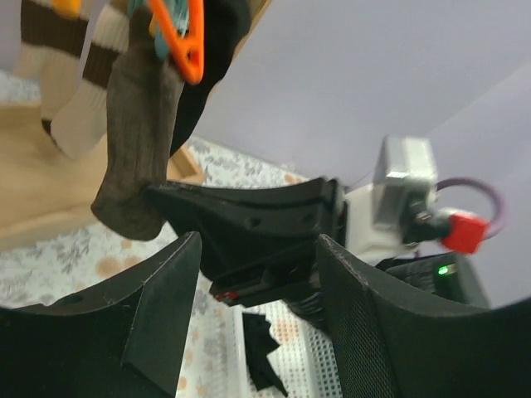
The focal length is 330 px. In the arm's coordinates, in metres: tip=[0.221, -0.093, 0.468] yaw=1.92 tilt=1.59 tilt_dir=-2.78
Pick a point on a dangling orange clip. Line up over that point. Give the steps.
Dangling orange clip: pixel (187, 49)
Spot straight below the gripper: (58, 395)
Gap right in the picture: about -0.056 m (measured in the arm's xy plane; from this camera angle, the point appears right of the landing spot)
Gap up in the picture: about 0.126 m
Picture right, in the arm's axes = (cos(yaw), sin(yaw)) = (cos(1.92), sin(1.92)) = (-0.342, 0.940)
Picture up, in the arm's axes = (-sin(yaw), cos(yaw)) = (-0.940, -0.342)
Move = gap right * picture right + gap up * picture up = -0.056 * (-0.342, 0.940) + 0.126 * (-0.940, -0.342) = (-0.099, -0.096) m
New position = tip + move = (0.221, -0.093) + (-0.099, -0.096) = (0.122, -0.189) m
Distance to move = sqrt((-0.099)^2 + (-0.096)^2) = 0.138 m
Lined up before the move (within 0.02 m)? 0.138 >= 0.02, so no
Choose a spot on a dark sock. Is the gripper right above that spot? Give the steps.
Dark sock: pixel (144, 87)
Spot straight below the gripper: (58, 395)
Gap right in the picture: about -0.069 m (measured in the arm's xy plane; from this camera angle, the point appears right of the landing spot)
Gap up in the picture: about 0.106 m
Picture right, in the arm's axes = (cos(yaw), sin(yaw)) = (cos(1.92), sin(1.92)) = (-0.342, 0.940)
Picture up, in the arm's axes = (-sin(yaw), cos(yaw)) = (-0.940, -0.342)
Move = gap right * picture right + gap up * picture up = -0.069 * (-0.342, 0.940) + 0.106 * (-0.940, -0.342) = (-0.076, -0.101) m
New position = tip + move = (0.221, -0.093) + (-0.076, -0.101) = (0.145, -0.194) m
Distance to move = sqrt((-0.076)^2 + (-0.101)^2) = 0.126 m
Lined up (within 0.02 m)? 0.126 >= 0.02, so no
